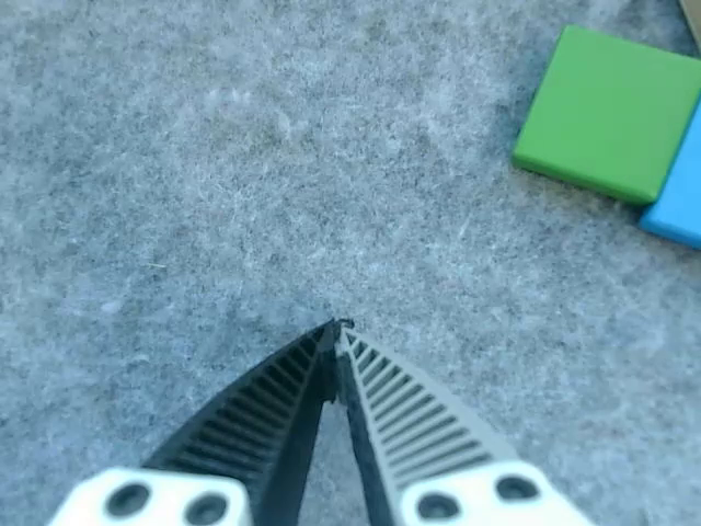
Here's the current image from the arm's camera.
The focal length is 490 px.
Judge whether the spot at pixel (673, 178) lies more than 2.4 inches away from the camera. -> yes
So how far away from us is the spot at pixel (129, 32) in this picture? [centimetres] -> 15.0 centimetres
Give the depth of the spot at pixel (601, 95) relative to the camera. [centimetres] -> 11.9 centimetres
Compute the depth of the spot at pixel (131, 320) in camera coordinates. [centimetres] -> 14.2 centimetres
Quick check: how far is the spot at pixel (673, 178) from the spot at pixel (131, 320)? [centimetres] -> 14.5 centimetres
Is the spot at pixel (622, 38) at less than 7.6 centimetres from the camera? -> no
